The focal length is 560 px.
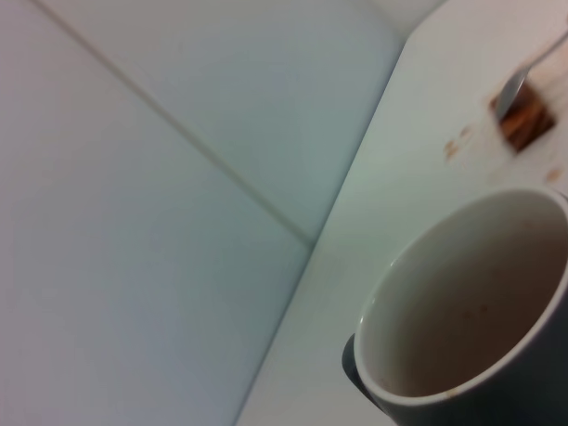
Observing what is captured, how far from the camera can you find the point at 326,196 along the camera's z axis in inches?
21.99

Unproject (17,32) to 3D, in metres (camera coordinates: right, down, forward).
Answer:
(-0.205, -0.139, 0.435)

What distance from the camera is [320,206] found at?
0.549 metres

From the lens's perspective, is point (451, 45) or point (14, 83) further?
point (451, 45)

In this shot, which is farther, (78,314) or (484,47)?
(484,47)

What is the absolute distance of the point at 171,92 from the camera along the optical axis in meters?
0.498

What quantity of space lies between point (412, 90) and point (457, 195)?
0.840ft

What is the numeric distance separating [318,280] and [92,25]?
28.9 cm

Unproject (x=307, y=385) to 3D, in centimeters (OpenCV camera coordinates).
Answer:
(1.6, 11.9, 39.1)

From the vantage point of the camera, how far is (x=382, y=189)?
1.670ft

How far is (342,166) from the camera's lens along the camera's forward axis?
0.591 meters

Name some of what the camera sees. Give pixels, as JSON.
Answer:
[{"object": "cup", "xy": [465, 307]}]

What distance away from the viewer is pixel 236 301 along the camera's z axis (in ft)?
1.495

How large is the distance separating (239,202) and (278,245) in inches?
2.03

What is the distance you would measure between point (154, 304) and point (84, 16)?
0.251 m

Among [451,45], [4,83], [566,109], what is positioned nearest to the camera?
[566,109]

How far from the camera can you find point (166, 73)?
19.78 inches

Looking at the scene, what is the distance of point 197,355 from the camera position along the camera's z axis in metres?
0.420
